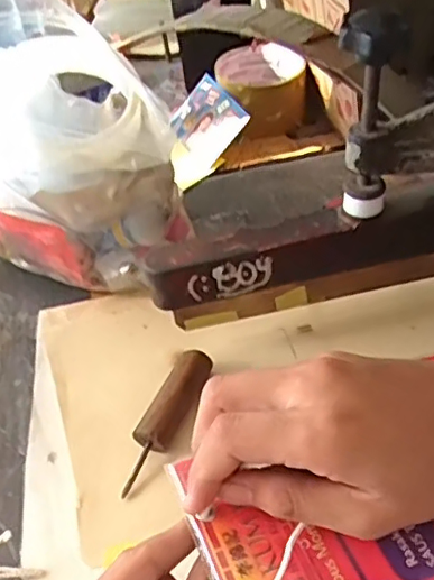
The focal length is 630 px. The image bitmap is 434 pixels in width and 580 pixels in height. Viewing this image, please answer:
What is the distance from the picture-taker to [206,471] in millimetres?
238

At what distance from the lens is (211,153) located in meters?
0.574

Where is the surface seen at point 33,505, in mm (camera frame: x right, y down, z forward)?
(-99, 118, 339)

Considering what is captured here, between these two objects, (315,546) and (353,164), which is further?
(353,164)

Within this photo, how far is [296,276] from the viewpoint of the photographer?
1.216 ft

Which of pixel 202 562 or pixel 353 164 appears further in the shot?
pixel 353 164

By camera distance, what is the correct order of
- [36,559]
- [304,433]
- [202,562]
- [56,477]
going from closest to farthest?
[304,433], [202,562], [36,559], [56,477]

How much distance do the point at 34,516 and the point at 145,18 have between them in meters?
0.619

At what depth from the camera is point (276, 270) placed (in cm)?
36.6

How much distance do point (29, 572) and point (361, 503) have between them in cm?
17.8

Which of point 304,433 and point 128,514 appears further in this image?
point 128,514

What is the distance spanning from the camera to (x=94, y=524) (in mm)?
322

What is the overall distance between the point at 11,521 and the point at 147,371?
0.389 ft

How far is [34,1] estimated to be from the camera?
1.429 ft

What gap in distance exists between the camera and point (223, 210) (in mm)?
529

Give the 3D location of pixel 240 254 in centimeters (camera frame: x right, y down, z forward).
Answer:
(1.4, -1.8, 35.6)

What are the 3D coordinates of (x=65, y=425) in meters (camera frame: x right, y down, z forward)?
(-0.089, 0.082, 0.377)

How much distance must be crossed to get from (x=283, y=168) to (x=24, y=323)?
0.254 metres

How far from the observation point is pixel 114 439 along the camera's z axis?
14.31 inches

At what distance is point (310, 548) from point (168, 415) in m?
0.130

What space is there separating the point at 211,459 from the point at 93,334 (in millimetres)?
214

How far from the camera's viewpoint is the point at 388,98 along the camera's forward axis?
1.326ft

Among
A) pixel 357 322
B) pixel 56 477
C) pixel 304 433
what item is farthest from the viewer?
pixel 357 322
